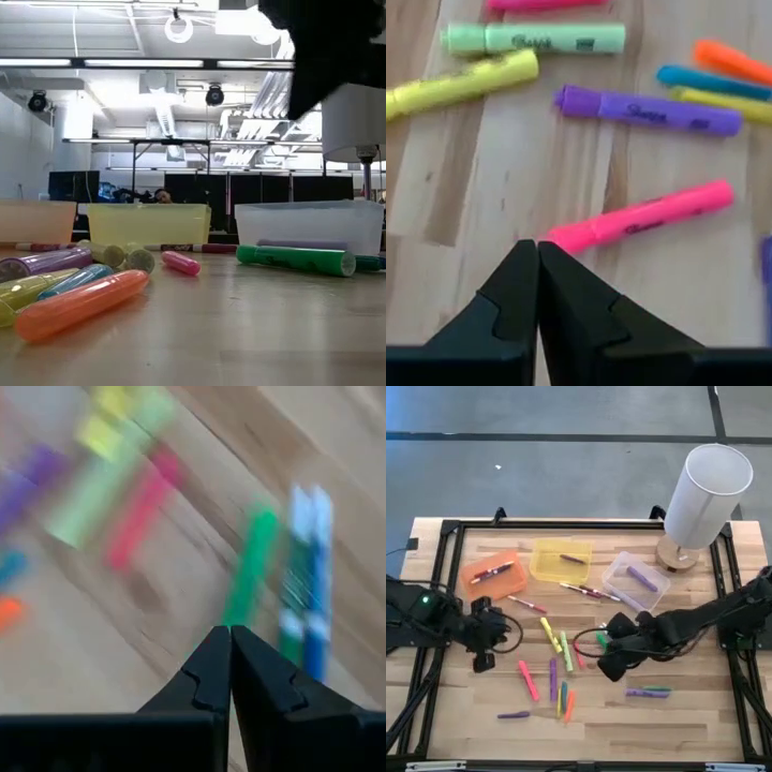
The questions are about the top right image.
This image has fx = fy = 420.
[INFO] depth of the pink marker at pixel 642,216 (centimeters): 26.2
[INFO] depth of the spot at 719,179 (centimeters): 29.4
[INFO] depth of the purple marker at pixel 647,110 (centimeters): 27.6
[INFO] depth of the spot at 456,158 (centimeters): 25.5
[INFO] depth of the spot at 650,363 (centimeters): 4.8
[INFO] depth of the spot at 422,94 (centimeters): 24.2
